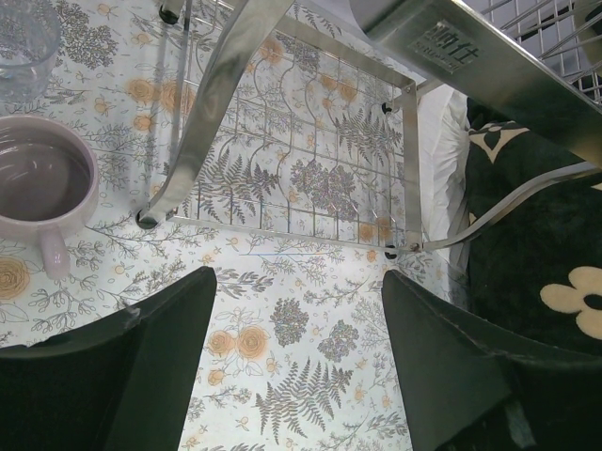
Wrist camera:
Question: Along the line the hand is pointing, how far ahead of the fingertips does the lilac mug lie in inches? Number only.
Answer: 7.6

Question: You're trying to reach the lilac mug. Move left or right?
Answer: left

